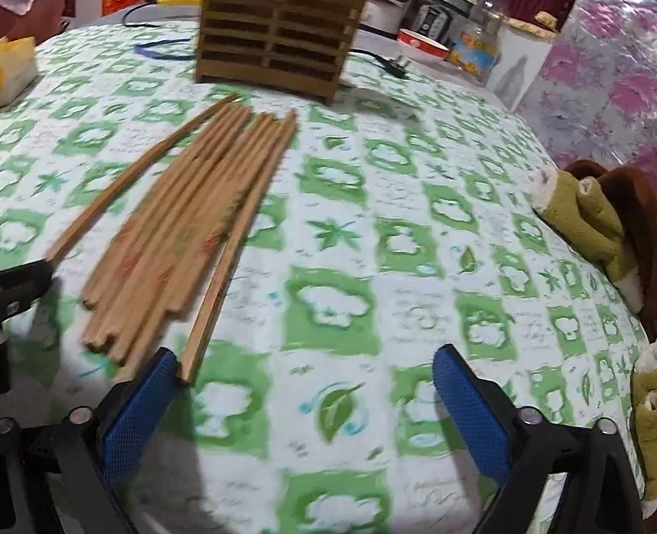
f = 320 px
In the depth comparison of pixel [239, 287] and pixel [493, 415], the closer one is pixel [493, 415].
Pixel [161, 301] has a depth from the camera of 120 mm.
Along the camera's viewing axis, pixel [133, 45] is 288 mm out.
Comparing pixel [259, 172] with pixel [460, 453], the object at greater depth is pixel [259, 172].
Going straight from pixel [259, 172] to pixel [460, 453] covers 191 mm.
